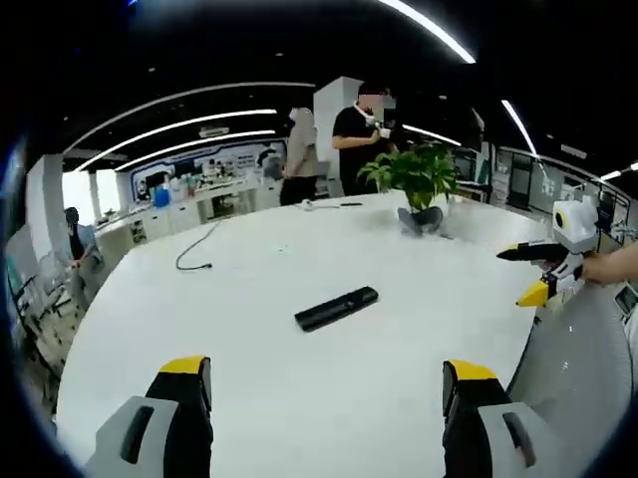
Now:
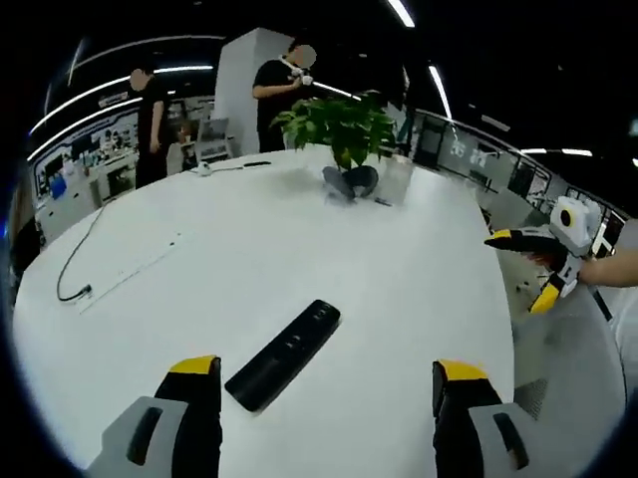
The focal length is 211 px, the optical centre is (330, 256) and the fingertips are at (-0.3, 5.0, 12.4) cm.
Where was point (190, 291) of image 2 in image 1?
[288, 276]
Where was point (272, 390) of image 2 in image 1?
[322, 323]
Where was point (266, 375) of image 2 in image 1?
[325, 316]
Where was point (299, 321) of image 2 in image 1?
[352, 294]
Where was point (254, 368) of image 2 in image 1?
[318, 310]
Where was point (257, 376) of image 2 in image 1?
[318, 315]
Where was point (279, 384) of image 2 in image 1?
[327, 321]
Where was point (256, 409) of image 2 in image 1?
[308, 330]
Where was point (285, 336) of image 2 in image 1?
[343, 299]
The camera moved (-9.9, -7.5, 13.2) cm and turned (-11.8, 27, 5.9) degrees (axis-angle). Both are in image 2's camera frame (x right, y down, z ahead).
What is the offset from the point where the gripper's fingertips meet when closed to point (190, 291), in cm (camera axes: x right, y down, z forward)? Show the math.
Match in image 1: (288, 276)
Lens distortion: too large to triangulate
Depth ≈ 24.3 cm
Right of the camera ≈ -19.2 cm
Down from the camera ≈ 4.8 cm
Offset = (right, down, depth) - fingertips = (-19.2, 4.8, 24.3) - (-0.3, 5.0, 12.4) = (-18.9, -0.2, 11.9) cm
Between the fingers? no
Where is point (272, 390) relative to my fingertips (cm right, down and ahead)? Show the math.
Match in image 1: (322, 323)
Lens distortion: too large to triangulate
Depth ≈ 16.0 cm
Right of the camera ≈ -5.3 cm
Down from the camera ≈ 12.3 cm
Offset = (right, down, depth) - fingertips = (-5.3, 12.3, 16.0) - (-0.3, 5.0, 12.4) = (-5.0, 7.3, 3.6) cm
Between the fingers? no
